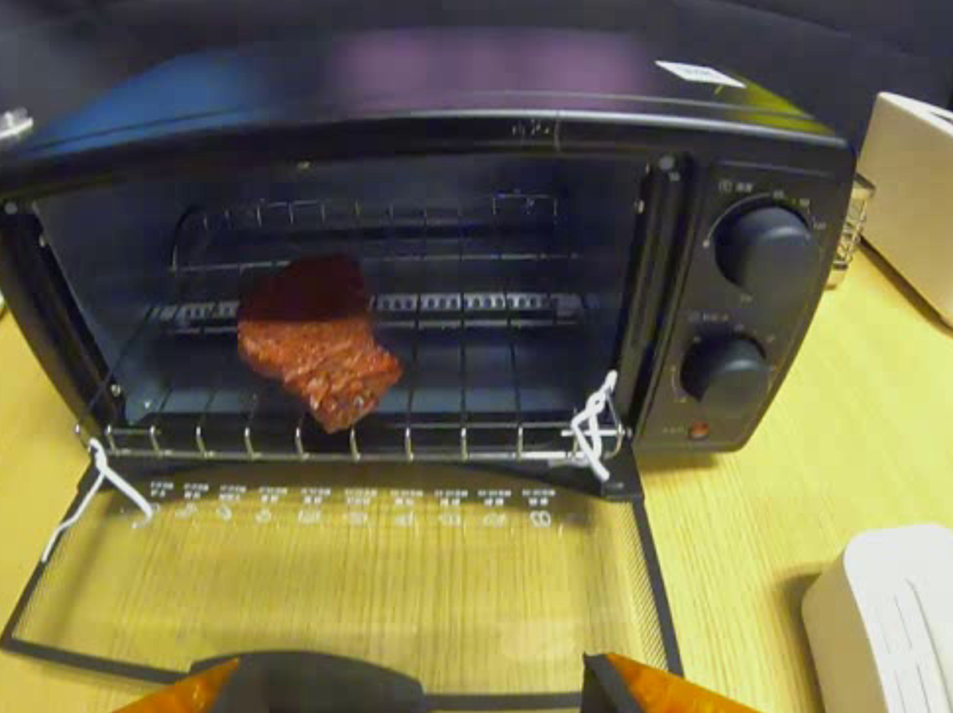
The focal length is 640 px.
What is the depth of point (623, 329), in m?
0.240
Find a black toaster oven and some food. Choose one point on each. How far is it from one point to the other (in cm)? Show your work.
Black toaster oven: pixel (617, 340), depth: about 24.7 cm
Food: pixel (311, 350), depth: about 25.3 cm
Gap in the image plane: about 12.2 cm
Depth gap = 25.3 - 24.7 = 0.6 cm
Straight-line distance = sqrt(gap in the image plane^2 + depth gap^2) = sqrt(12.2^2 + 0.6^2) = 12.2 cm
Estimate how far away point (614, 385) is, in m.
0.262
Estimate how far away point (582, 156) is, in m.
0.180
